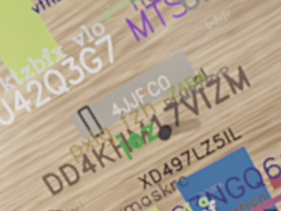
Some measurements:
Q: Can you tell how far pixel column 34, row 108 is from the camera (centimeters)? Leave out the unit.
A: 41.9
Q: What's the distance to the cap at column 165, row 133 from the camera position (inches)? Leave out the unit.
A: 14.5
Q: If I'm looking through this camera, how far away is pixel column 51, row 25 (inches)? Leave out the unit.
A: 16.1
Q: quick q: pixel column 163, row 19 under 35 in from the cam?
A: Yes
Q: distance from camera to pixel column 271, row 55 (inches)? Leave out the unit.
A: 14.8
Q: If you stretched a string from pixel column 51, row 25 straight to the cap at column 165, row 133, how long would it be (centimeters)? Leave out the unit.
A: 18.7
